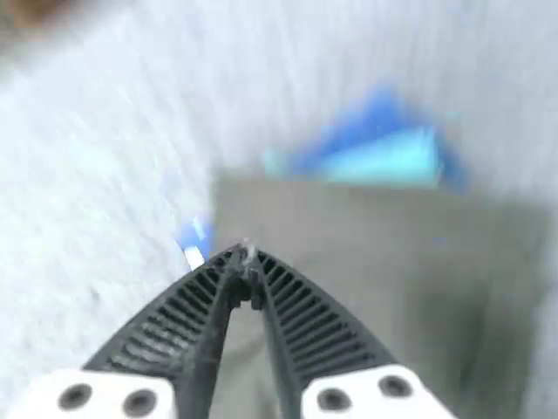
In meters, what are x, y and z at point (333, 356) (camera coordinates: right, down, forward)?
(0.013, 0.034, 0.089)

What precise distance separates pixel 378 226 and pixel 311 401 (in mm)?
189

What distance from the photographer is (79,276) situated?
12.23 inches

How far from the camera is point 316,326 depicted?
3.83 inches

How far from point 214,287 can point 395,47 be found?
0.844 ft

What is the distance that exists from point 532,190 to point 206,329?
10.10 inches

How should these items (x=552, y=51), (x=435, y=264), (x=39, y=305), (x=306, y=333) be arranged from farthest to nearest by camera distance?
(x=39, y=305) → (x=552, y=51) → (x=435, y=264) → (x=306, y=333)

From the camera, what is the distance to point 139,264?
30.3 cm

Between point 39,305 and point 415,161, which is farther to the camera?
point 39,305

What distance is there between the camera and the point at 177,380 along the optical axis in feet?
0.27

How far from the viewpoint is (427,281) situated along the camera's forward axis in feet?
0.79

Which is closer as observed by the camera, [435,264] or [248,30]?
[435,264]

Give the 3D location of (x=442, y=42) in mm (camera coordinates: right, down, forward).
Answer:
(123, -119, 292)

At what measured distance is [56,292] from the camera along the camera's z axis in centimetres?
31.2

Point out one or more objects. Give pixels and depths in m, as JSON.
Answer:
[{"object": "dark shirt", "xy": [366, 253], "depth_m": 0.250}]

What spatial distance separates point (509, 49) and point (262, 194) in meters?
0.20

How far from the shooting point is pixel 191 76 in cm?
32.6

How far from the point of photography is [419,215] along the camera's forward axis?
0.812 feet
